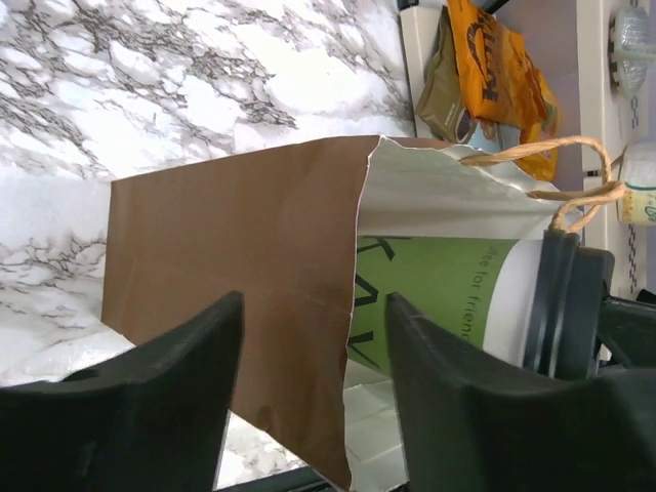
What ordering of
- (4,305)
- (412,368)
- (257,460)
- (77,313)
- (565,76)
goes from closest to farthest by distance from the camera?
(412,368), (4,305), (77,313), (257,460), (565,76)

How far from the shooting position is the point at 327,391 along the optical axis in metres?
0.126

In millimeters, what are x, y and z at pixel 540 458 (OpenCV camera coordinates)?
(25, 24, 47)

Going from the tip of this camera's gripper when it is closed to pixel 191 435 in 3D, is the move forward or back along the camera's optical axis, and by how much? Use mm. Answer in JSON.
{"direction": "back", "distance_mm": 56}

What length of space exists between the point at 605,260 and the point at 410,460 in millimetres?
109

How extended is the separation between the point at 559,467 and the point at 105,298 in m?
0.328

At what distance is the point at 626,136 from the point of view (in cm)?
50.3

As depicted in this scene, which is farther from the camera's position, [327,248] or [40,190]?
[40,190]

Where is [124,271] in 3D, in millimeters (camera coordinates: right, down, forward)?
(-142, 14, 274)

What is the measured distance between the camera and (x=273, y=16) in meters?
0.403

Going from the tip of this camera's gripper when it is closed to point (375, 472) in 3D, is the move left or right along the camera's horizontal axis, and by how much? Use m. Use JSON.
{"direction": "right", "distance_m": 0.024}

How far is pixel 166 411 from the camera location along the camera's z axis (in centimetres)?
7.9

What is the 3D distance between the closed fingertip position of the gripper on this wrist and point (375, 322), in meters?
0.044

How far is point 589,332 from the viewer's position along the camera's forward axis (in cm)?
14.7

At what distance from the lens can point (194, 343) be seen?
0.095 metres

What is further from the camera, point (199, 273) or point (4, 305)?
point (4, 305)

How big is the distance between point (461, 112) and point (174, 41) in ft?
1.199

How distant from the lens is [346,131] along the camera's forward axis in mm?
483

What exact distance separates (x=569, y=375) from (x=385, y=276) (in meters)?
0.082

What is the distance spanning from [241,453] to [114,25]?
15.85 inches

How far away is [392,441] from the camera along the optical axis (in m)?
0.181

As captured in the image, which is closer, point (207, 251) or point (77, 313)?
point (207, 251)

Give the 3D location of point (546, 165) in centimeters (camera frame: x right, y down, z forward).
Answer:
(41.2, -16.3, 75.9)

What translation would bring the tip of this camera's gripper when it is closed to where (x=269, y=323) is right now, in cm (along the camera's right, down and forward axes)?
(-1.7, 0.8, 0.0)

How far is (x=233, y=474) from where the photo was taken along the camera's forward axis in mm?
404

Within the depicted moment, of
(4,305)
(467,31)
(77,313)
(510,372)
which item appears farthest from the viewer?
(467,31)

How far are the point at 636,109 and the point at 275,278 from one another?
0.614 meters
